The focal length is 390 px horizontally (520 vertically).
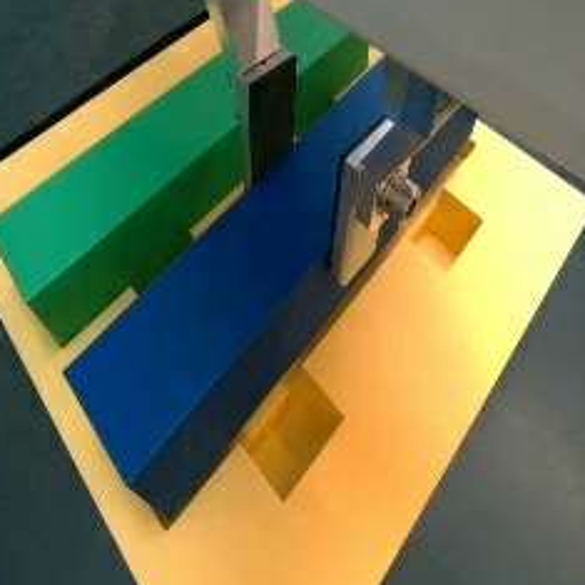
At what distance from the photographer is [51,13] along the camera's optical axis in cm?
27.6

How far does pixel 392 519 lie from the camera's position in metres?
0.133

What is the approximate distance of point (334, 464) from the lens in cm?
14.0

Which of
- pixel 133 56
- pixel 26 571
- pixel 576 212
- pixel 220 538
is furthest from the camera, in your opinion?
pixel 133 56

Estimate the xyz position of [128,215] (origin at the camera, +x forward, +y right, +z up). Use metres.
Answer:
(0.151, -0.064, 0.023)

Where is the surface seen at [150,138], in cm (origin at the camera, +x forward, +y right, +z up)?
(16.8, -6.2, 5.1)

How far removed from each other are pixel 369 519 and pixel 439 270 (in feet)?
0.288

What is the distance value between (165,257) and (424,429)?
0.405 feet

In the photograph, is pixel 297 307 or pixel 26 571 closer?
pixel 297 307

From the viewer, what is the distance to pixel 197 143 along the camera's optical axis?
0.167m

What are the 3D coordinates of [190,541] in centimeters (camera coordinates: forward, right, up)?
(12.9, -3.4, -6.3)

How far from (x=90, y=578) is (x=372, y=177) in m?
0.173

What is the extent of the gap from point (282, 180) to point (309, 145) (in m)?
0.018

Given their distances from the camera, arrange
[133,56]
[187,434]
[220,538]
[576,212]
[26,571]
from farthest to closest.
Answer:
[133,56]
[576,212]
[26,571]
[220,538]
[187,434]

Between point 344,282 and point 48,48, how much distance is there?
0.277 metres

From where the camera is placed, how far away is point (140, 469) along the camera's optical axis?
0.322 ft

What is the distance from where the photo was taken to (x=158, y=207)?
160mm

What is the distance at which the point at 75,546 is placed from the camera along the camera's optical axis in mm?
173

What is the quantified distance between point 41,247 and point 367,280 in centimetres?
13.4

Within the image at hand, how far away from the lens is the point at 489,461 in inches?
7.65

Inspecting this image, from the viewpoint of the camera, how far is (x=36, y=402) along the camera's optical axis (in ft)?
0.657

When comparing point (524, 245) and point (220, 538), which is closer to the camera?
point (220, 538)

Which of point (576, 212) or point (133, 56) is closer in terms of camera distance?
point (576, 212)
